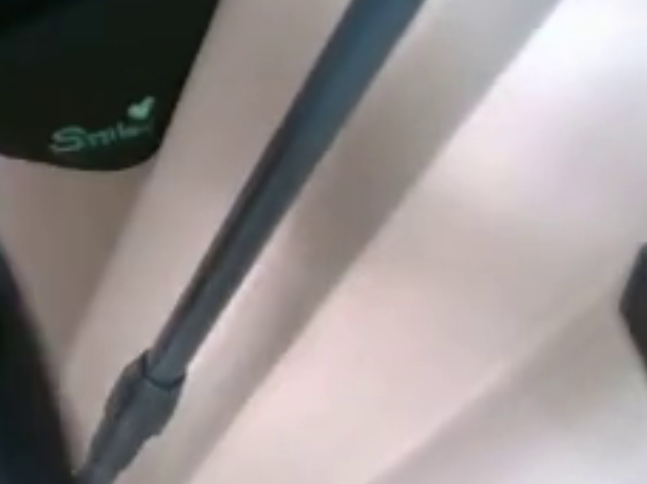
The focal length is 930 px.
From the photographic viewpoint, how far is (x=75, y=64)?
627 mm

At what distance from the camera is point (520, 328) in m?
0.65

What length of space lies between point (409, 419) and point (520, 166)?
0.856 feet

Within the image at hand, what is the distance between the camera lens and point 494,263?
25.71 inches

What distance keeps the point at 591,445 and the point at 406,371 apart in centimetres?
17.0

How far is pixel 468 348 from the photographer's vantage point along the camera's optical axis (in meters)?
0.69

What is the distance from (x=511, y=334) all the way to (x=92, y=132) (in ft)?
1.13

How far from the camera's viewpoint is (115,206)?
0.88 metres

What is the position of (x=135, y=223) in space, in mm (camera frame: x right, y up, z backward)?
(-181, 17, -879)

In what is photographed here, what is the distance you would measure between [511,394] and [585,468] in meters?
0.07

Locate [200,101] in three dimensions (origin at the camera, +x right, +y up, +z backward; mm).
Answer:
(-98, 111, -735)

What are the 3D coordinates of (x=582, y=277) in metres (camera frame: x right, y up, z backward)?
(0.165, -0.024, -0.605)

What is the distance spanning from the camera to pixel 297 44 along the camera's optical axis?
66.0 cm

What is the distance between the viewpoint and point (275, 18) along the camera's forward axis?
0.66m

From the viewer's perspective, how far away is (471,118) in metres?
0.61

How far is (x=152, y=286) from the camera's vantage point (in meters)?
0.90
